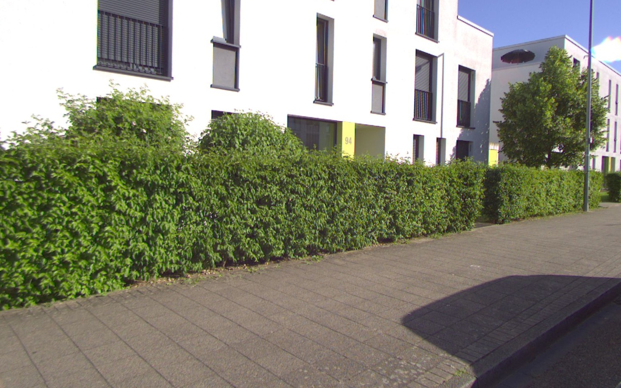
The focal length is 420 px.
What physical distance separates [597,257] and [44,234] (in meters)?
8.00

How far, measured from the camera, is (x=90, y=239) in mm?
4274

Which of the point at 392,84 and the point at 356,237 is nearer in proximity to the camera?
the point at 356,237

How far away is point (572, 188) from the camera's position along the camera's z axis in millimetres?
14795

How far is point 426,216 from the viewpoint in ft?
28.2

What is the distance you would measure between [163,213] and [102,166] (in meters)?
0.83

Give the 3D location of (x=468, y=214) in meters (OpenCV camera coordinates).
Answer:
(3.56, 0.44, 9.69)

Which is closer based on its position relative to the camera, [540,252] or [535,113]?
[540,252]

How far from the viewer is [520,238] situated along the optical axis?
28.6 feet

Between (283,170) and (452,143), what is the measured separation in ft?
39.5

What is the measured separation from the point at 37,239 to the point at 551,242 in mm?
8503

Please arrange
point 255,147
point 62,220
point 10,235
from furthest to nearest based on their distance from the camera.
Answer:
point 255,147, point 62,220, point 10,235

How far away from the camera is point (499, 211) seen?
11260 mm

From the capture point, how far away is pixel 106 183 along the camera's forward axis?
435 centimetres

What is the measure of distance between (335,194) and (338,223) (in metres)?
0.48

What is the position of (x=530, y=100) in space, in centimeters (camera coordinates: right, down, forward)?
(857, -353, 1662)

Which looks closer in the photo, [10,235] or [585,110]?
[10,235]

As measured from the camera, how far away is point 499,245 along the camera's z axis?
311 inches

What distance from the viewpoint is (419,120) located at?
14605mm

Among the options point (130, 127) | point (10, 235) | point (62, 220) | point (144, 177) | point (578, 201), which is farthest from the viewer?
point (578, 201)

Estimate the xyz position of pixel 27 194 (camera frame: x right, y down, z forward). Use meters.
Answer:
(-2.63, 0.01, 3.83)

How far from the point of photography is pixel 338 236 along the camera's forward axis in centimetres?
684

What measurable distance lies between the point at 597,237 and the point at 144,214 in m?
9.16
